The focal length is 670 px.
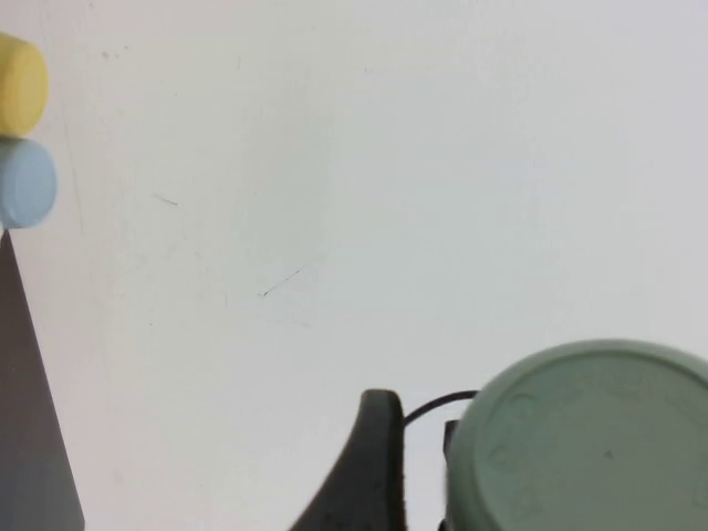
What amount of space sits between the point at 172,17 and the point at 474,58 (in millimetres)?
266

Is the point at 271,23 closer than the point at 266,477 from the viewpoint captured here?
Yes

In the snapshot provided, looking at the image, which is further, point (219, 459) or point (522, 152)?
point (219, 459)

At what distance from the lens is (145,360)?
0.783 meters

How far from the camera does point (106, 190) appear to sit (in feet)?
2.267

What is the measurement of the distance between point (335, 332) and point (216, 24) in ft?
1.043

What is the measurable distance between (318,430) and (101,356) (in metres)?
0.269

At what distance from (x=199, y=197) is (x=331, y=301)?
0.168 meters

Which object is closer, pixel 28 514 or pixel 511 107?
pixel 511 107

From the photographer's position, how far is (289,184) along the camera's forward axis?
639 millimetres

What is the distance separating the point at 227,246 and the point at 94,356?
9.52 inches

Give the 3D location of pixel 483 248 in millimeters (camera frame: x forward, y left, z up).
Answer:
(627, -119, 22)

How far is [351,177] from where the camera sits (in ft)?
2.039

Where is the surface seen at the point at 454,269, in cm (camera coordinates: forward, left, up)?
(64.2, -9.3, 0.3)

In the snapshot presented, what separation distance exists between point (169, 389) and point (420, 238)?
365 mm

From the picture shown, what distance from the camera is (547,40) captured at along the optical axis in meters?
0.540

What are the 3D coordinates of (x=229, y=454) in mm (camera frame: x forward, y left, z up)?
(821, 154, -221)

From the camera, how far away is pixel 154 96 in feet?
2.079

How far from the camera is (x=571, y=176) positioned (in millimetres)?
582

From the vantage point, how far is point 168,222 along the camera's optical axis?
2.276 feet

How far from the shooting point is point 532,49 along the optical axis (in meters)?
0.545
